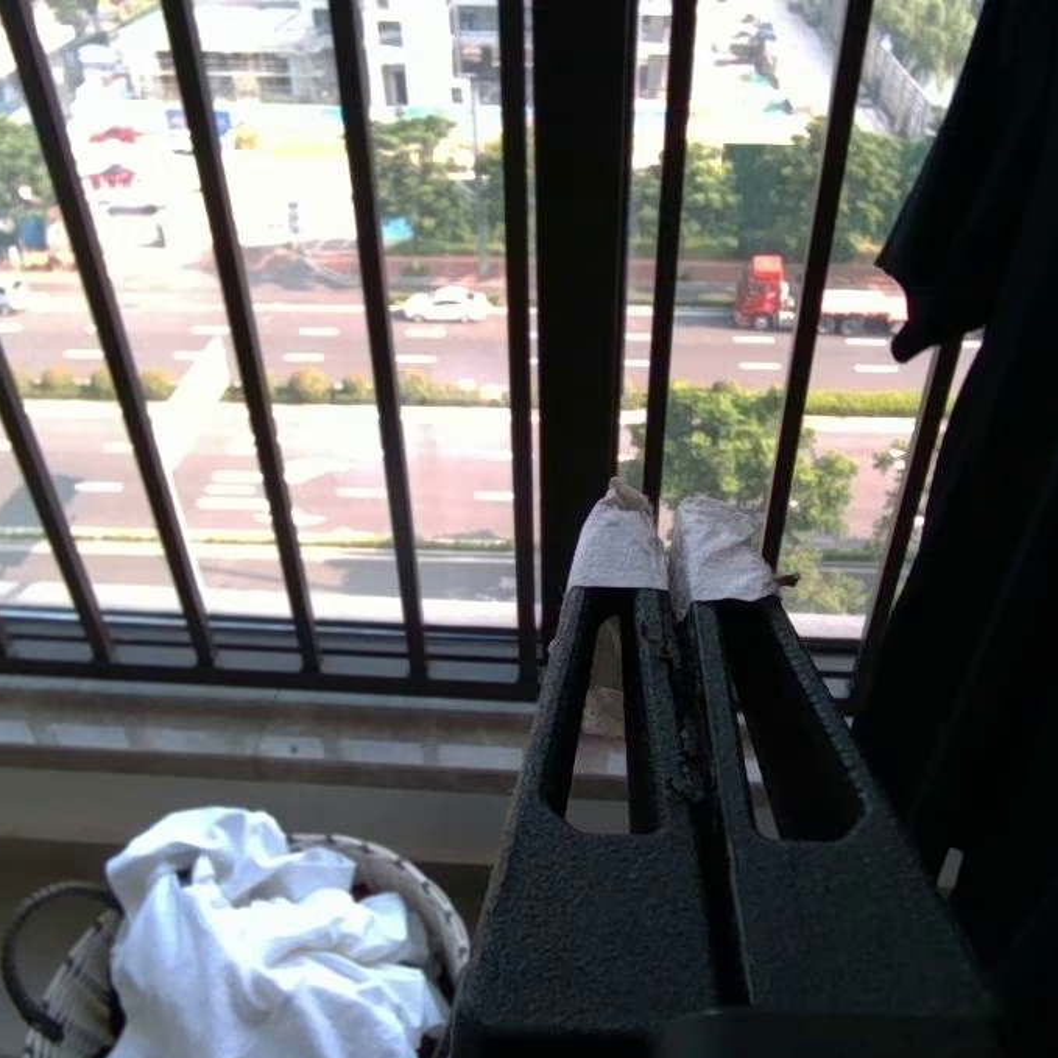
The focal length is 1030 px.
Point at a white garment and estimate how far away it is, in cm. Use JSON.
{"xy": [279, 994], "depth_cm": 83.1}
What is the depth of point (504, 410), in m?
1.041
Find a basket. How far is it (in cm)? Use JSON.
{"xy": [70, 1018], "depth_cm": 92.2}
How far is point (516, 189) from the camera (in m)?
0.861
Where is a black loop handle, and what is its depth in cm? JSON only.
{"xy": [64, 890], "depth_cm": 92.8}
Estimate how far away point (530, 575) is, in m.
1.158
